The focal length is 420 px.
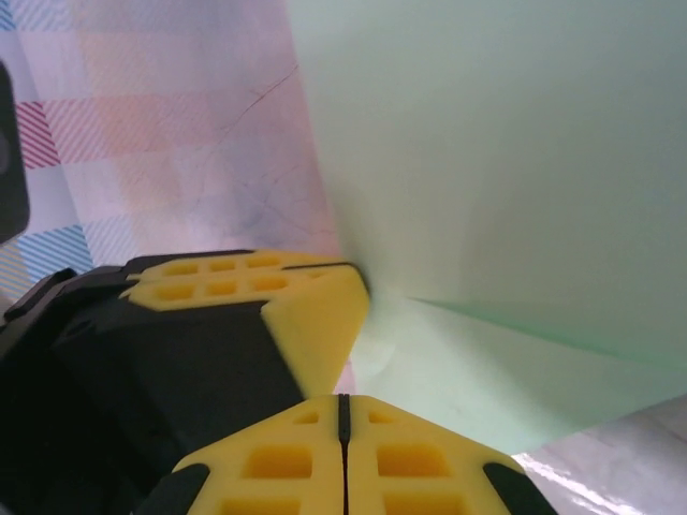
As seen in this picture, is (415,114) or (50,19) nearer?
(415,114)

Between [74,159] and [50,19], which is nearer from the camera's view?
[50,19]

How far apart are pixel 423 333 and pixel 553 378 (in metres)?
0.036

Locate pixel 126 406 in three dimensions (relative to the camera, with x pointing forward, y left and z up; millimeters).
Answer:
(98, 50, -34)

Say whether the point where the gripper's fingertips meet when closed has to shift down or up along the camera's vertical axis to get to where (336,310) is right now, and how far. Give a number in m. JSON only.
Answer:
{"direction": "up", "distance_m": 0.021}

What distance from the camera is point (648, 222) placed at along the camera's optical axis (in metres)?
0.070

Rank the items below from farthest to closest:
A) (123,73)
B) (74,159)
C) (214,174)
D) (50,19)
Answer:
(74,159) > (50,19) > (123,73) > (214,174)

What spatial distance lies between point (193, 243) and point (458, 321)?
0.592ft

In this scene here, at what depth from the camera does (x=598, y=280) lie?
0.079 metres

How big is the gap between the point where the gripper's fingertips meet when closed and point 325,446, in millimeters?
26

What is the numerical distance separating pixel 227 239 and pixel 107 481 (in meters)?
0.123

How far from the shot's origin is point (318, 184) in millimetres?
137

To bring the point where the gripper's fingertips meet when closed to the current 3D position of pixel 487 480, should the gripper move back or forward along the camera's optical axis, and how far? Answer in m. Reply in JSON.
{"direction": "back", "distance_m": 0.035}

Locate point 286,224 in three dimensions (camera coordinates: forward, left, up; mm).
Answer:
(160, 20, 13)

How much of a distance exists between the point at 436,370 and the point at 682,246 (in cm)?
6.9

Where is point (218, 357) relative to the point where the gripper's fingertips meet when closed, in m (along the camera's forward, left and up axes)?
(0.005, 0.029, 0.012)

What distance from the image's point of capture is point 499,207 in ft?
0.296

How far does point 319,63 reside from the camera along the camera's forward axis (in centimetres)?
12.0

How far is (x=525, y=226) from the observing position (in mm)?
87

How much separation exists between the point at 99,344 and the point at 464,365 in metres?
0.088

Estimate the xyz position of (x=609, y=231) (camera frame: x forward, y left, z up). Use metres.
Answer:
(0.075, -0.049, 0.005)

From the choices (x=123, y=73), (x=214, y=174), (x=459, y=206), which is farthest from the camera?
(x=123, y=73)

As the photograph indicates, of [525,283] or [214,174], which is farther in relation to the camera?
[214,174]

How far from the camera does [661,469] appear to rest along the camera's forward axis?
0.264 feet

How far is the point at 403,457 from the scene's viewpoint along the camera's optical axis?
0.070m

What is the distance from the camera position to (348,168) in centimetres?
12.4
